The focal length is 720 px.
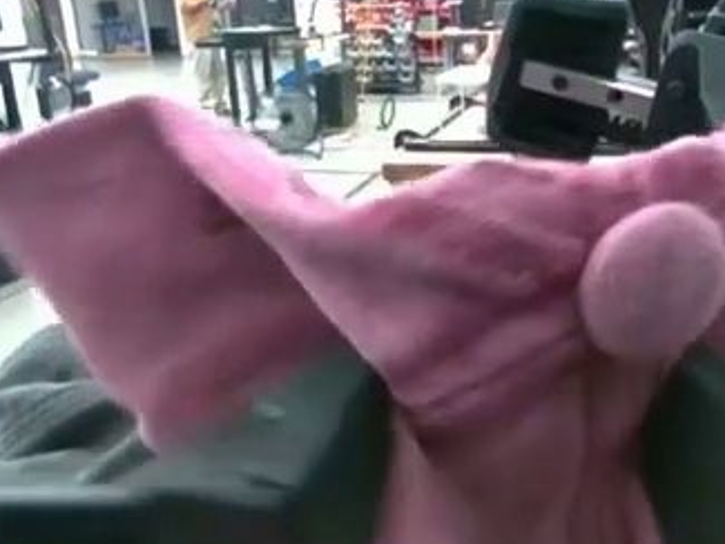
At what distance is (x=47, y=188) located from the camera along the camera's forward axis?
0.326ft

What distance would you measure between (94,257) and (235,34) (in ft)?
17.556

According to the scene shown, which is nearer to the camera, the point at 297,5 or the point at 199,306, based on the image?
the point at 199,306

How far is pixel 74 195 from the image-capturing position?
0.099m

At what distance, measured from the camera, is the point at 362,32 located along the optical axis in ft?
16.585

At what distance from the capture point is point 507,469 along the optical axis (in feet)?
0.292

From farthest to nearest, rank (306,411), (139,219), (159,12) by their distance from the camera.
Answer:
(159,12) → (139,219) → (306,411)

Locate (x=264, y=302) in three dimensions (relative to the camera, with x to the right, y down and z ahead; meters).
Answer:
(-0.013, 0.004, 0.098)

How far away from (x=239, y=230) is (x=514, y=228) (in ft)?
0.120

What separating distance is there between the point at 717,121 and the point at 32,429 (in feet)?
1.016

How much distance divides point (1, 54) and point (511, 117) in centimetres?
446.5

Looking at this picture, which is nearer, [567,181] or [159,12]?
[567,181]

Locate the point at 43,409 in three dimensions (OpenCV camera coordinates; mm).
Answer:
(-141, 61, 345)

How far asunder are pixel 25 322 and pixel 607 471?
3509 mm

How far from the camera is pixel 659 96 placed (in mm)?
220

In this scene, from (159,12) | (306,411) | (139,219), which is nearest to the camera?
(306,411)

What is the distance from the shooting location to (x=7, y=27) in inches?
164.82

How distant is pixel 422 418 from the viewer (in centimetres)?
8.6

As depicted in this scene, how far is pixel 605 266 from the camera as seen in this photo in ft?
0.265

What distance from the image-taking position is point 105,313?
3.95 inches

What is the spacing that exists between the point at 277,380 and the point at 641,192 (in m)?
0.053

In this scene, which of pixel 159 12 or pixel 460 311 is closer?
pixel 460 311

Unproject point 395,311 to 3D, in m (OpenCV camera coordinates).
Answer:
(0.004, 0.004, 0.086)
